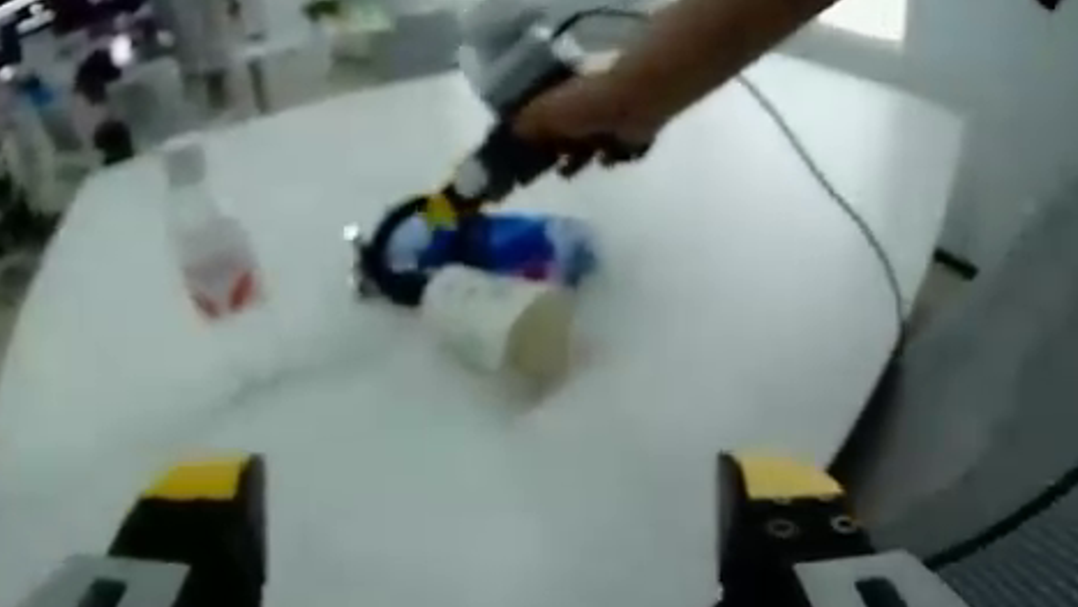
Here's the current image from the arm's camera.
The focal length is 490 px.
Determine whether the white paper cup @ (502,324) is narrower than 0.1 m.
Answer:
Yes
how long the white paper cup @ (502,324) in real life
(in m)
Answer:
~0.10 m
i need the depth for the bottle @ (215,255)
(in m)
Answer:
~0.27 m
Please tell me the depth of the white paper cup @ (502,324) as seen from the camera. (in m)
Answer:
~0.28 m
